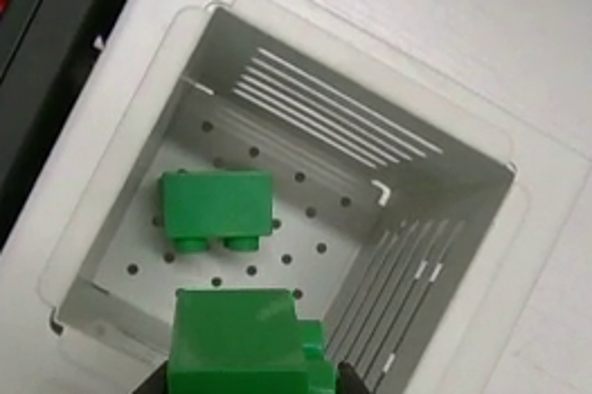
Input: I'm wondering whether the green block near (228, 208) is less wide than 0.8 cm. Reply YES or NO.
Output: NO.
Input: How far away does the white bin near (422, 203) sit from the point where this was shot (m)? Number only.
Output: 0.256
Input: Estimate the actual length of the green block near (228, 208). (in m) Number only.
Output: 0.031
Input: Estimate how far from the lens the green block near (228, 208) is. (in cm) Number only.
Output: 25.7
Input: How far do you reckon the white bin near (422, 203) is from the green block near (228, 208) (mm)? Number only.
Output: 56
